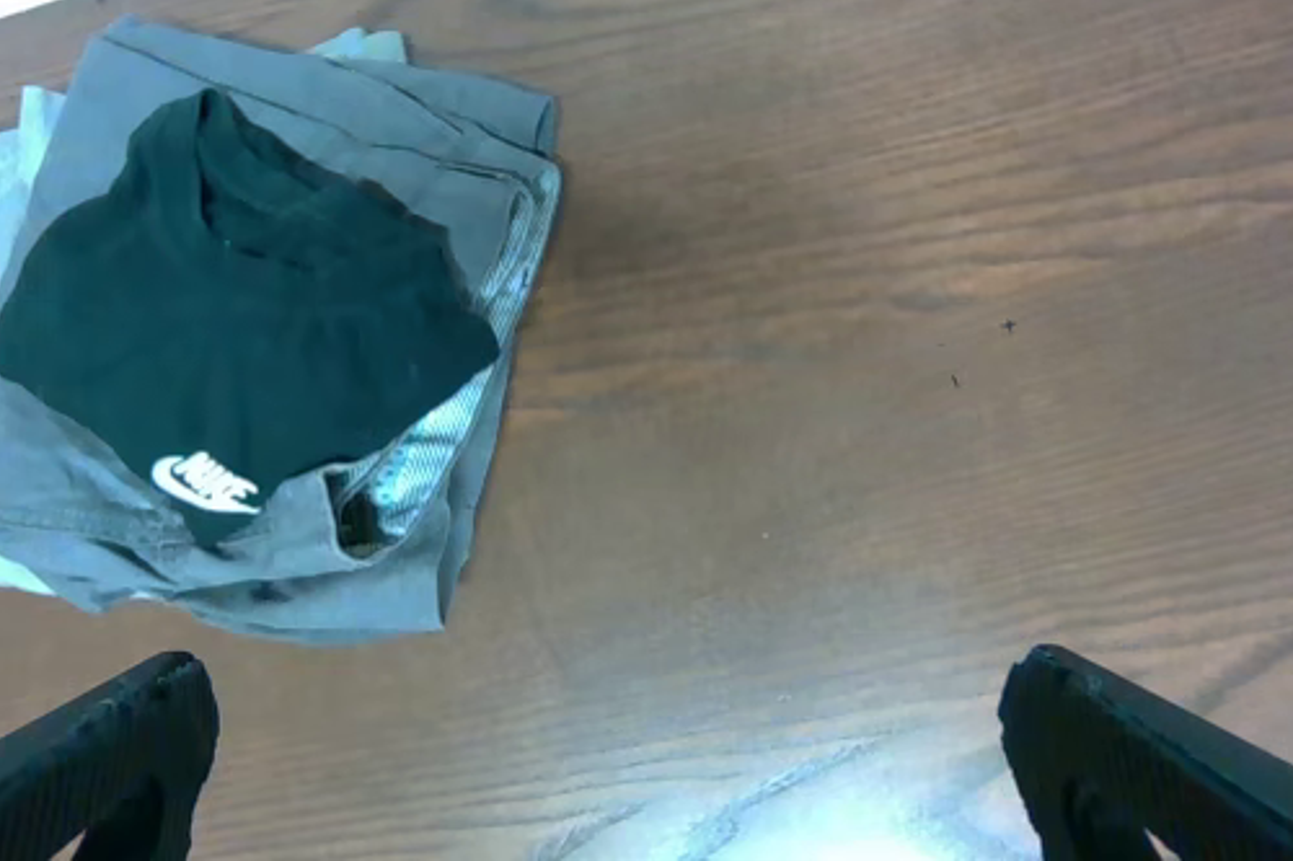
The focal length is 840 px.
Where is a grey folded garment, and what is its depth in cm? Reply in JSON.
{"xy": [425, 179], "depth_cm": 38.9}
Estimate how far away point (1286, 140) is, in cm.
40.6
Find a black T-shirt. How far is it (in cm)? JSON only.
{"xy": [231, 319], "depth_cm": 34.4}
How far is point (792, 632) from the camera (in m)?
0.383
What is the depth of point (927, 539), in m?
0.385
